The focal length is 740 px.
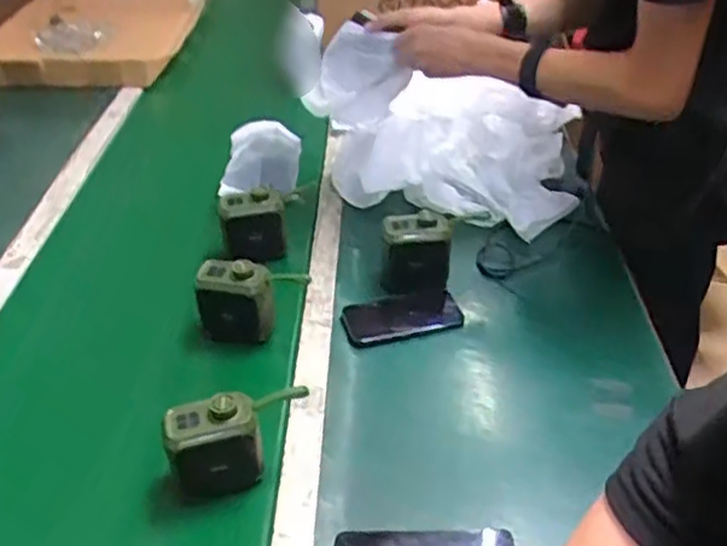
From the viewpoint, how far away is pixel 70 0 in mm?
1832

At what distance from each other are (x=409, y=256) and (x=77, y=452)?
0.544m

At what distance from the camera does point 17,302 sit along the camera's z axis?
109.4 centimetres

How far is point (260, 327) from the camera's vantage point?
92.4cm

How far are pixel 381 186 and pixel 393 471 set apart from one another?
492mm

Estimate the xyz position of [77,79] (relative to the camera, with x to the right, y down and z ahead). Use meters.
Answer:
(-0.606, -0.412, 1.569)

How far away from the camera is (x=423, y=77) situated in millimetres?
1069

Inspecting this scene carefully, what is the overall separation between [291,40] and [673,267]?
37.09 inches

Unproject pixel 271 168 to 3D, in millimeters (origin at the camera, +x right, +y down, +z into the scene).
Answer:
(-145, -164, 1162)

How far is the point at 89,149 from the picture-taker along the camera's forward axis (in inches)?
52.62

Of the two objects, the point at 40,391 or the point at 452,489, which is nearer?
the point at 452,489

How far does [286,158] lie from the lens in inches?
45.35

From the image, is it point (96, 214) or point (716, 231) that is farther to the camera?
point (96, 214)

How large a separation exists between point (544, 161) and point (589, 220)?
140mm

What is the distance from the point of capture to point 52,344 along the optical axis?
3.648 feet

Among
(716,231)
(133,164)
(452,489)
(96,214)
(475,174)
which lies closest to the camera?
(452,489)

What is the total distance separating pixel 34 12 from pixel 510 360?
1.591m

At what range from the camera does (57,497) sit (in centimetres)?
100.7

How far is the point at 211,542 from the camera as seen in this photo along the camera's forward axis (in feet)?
2.409

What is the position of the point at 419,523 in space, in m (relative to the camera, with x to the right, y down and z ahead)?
(0.052, 0.234, 0.690)

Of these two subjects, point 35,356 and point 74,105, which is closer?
point 35,356

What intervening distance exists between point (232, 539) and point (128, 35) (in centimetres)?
127.1

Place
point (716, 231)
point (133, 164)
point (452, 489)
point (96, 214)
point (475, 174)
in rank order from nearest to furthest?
1. point (452, 489)
2. point (716, 231)
3. point (475, 174)
4. point (96, 214)
5. point (133, 164)
